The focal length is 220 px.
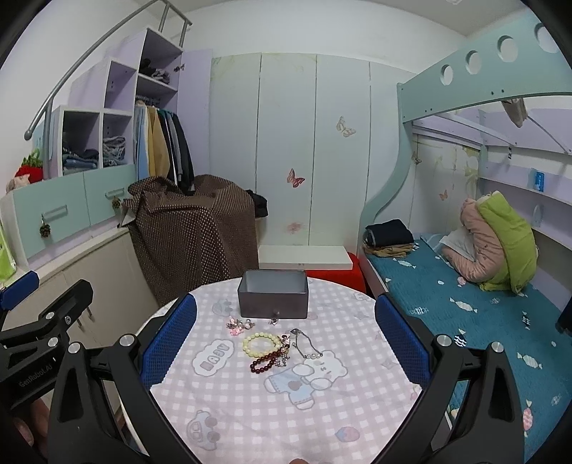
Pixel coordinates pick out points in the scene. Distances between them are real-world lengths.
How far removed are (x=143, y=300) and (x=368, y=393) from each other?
3.578 feet

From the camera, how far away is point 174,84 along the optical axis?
1.199 m

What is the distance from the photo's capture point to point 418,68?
3.740ft

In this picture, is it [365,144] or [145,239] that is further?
[365,144]

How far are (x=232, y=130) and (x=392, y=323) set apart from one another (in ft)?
5.192

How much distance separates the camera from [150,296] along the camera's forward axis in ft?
3.250

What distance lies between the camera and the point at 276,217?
5.258 feet

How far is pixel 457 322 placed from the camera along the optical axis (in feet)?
2.257

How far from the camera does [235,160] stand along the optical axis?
4.848 feet

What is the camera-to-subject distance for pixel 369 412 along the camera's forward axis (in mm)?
218

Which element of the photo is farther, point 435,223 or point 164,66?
point 435,223

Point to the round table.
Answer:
(250, 421)

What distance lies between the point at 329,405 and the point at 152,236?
951mm

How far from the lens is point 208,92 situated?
1272 mm

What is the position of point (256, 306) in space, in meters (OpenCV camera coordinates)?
(-0.059, 0.150, 0.432)

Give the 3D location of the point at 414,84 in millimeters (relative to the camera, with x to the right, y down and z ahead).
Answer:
(819, -945, 988)

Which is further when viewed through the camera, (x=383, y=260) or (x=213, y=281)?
(x=383, y=260)

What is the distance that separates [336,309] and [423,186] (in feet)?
4.789
